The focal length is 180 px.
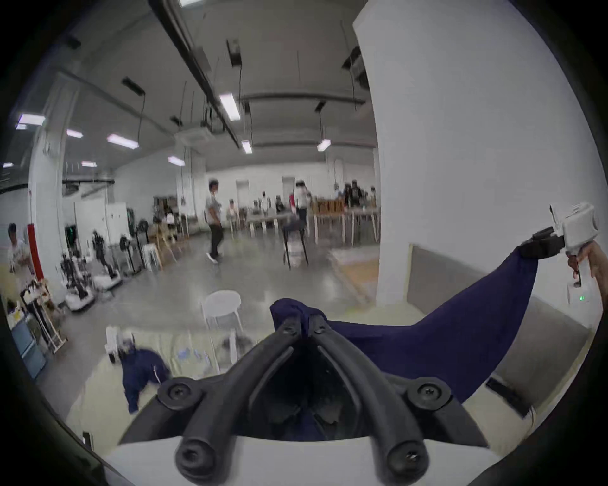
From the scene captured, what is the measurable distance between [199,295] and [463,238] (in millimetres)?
2843

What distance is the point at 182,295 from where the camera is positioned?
2.19 metres

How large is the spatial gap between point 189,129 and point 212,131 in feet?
3.11

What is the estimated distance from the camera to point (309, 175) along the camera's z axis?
6246 millimetres

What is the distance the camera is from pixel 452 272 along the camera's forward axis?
65.8 cm

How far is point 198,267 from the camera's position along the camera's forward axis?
10.765 ft

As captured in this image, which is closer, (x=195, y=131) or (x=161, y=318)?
(x=161, y=318)

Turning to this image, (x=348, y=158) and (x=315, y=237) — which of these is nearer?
(x=315, y=237)

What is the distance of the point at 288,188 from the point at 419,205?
18.636 feet

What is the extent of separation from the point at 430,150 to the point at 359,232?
4.30 meters

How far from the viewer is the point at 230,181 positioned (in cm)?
590.6

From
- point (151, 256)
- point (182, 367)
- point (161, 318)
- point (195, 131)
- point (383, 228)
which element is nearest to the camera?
point (182, 367)

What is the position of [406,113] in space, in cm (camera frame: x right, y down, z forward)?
(65.2, -83.5, 83.0)

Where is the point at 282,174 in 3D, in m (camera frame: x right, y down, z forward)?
(-0.776, -2.494, 6.144)

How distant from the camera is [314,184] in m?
6.25

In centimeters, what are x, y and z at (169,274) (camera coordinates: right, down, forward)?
(-268.6, 60.8, 290.3)

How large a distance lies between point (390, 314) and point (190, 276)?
3238mm

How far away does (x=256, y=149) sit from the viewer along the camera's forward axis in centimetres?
593.3

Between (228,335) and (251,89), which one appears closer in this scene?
(228,335)

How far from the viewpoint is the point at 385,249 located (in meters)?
1.38

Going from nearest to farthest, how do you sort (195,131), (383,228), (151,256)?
(383,228) → (151,256) → (195,131)

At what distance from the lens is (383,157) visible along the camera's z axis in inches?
47.66

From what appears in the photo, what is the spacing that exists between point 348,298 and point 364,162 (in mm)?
5853
